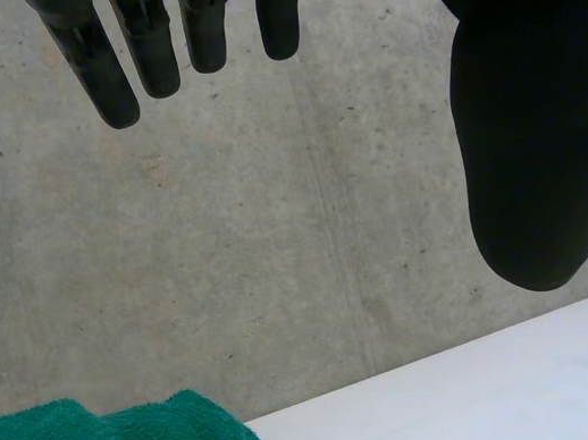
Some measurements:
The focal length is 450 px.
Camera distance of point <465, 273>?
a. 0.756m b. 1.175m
a
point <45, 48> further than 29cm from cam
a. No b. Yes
b
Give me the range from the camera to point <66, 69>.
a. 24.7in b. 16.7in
a
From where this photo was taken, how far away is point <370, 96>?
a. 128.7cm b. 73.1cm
b
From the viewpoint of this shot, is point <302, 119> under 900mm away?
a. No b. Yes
b
